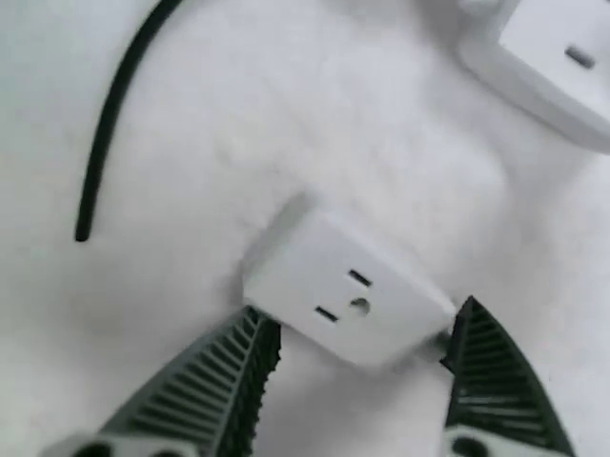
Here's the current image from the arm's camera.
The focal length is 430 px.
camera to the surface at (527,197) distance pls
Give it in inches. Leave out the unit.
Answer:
4.1
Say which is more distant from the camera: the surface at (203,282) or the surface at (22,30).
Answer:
surface at (203,282)
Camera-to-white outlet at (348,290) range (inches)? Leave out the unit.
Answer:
4.2
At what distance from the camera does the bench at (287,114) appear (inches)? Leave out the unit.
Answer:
3.8
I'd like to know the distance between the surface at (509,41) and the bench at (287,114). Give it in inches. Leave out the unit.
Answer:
1.8
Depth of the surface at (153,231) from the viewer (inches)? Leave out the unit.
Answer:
4.3
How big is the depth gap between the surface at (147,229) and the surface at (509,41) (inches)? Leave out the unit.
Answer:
1.0
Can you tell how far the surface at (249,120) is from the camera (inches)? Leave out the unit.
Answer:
3.8
